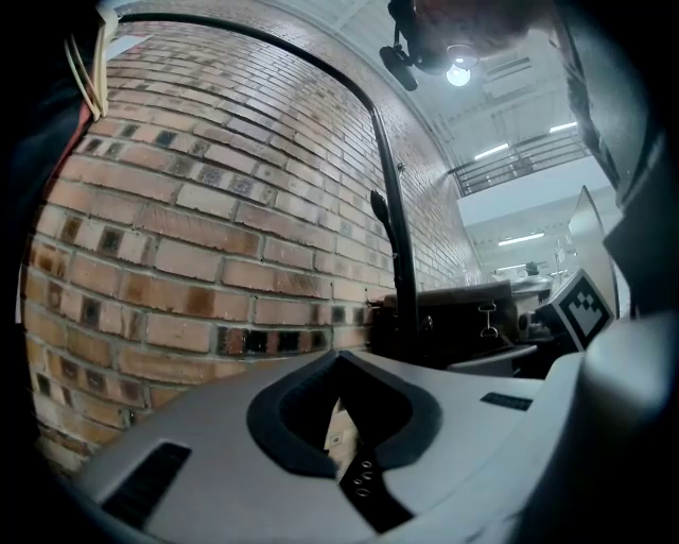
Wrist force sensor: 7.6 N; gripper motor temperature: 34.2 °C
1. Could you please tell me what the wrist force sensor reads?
7.6 N
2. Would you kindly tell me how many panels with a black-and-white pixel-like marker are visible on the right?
There is one panel with that kind of marker.
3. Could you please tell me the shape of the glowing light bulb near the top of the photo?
Round
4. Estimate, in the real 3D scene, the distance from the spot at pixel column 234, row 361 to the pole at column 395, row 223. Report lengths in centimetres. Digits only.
34.7
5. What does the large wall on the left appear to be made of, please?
The wall appears to be made of bricks.
